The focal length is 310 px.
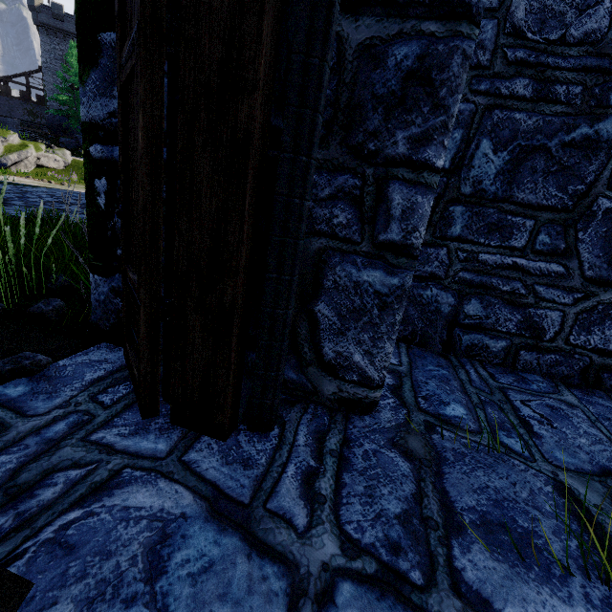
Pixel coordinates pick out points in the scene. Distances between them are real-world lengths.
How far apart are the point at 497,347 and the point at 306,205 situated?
292 cm

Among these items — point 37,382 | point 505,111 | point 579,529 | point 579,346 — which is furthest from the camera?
point 579,346

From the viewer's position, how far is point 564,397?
2.88 meters

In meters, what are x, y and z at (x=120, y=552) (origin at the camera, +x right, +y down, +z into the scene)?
(-0.68, 0.90, 1.12)

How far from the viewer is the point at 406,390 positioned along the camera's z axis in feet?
8.34

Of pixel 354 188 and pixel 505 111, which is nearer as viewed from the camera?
pixel 354 188

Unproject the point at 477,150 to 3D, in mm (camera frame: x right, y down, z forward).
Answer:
(1623, -1469, 2893)

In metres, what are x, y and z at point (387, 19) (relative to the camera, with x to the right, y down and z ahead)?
(0.40, -1.41, 1.50)

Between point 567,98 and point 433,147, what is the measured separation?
2.11 m

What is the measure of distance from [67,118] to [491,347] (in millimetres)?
48455

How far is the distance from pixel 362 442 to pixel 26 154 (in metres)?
28.3

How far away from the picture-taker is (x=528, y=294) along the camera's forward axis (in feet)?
10.1

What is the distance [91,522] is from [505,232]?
3.68m

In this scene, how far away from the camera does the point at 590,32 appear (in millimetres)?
2496

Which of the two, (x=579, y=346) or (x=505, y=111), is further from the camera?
(x=579, y=346)

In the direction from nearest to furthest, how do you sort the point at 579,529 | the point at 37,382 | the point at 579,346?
the point at 579,529
the point at 37,382
the point at 579,346

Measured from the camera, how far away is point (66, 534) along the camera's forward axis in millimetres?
1151

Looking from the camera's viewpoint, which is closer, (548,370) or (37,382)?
(37,382)

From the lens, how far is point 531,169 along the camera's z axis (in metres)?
2.83

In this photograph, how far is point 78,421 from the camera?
1.68 m

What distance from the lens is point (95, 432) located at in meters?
1.62

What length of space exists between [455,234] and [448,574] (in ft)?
9.13

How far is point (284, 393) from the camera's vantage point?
221 centimetres
